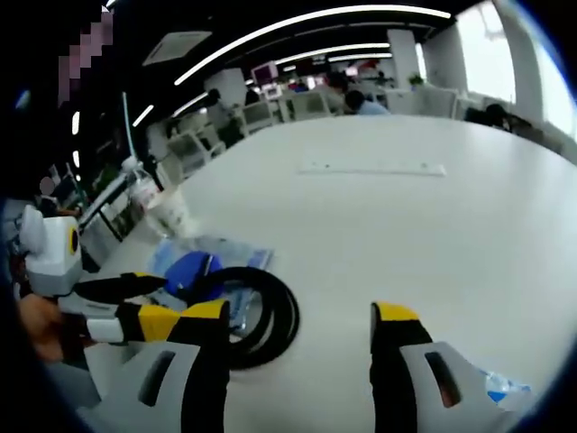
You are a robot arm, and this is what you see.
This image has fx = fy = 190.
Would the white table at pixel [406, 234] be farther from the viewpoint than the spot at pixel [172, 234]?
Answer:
no
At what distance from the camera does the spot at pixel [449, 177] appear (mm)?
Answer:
257 mm
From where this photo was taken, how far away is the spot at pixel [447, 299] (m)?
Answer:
0.123 m
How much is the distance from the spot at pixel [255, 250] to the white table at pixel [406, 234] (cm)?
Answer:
17.6 cm
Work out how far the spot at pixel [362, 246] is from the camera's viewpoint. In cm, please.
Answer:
20.2 cm
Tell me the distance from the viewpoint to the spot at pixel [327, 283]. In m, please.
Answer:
0.177 m
